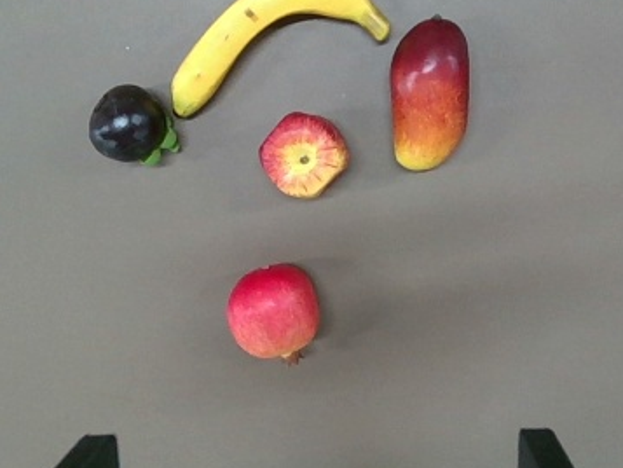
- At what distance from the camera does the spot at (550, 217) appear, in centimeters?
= 58.3
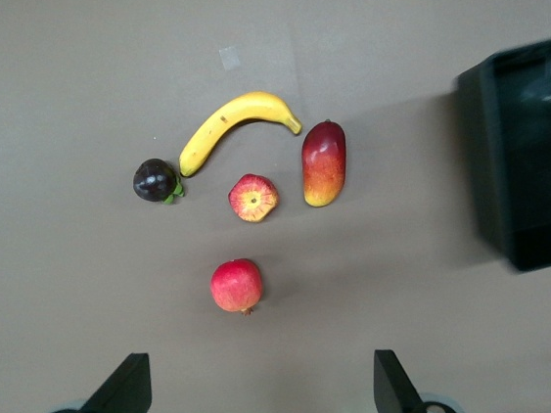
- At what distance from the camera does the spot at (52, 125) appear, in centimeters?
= 58.7
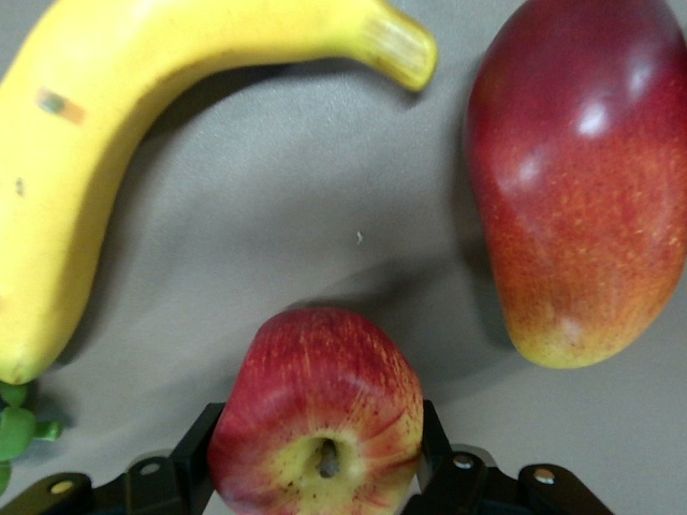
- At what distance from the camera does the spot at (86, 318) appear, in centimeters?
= 16.8
